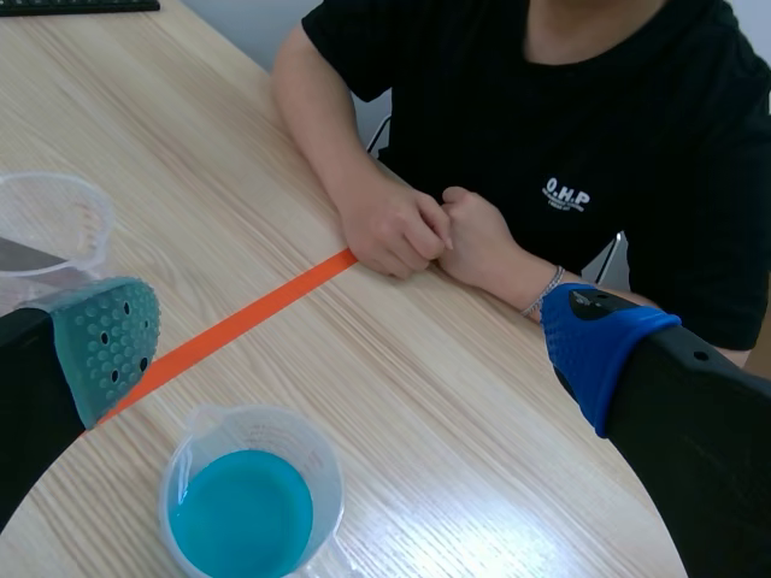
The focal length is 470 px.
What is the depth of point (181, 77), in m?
0.585
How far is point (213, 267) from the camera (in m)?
0.425
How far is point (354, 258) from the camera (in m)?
0.488
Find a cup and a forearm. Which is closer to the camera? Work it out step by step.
Cup: at (221, 432), depth ≈ 26.9 cm
Forearm: at (315, 101), depth ≈ 54.3 cm
Depths: 26.9 < 54.3
Closer to the camera: cup
